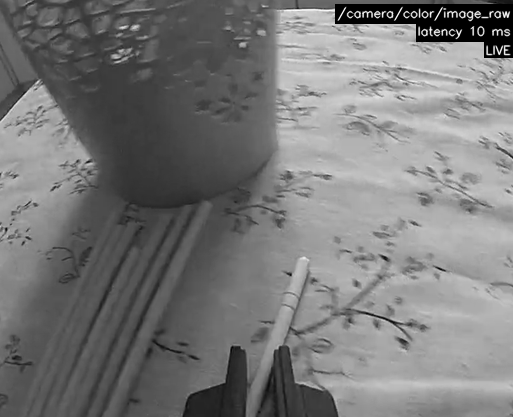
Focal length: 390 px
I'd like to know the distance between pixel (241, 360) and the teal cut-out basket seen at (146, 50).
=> Approximately 10.5 cm.
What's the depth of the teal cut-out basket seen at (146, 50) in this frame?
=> Approximately 12.1 cm.
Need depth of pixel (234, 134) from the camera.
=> Approximately 16.6 cm.
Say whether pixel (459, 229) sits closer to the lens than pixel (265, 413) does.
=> Nope.
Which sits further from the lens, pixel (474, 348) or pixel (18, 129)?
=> Pixel (18, 129).
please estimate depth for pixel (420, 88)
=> Approximately 22.9 cm.
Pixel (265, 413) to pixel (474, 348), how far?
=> Approximately 7.5 cm.
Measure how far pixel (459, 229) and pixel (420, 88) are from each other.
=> Approximately 11.8 cm.
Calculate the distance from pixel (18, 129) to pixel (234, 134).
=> Approximately 20.8 cm.
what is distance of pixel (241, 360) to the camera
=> Approximately 11.0 cm.
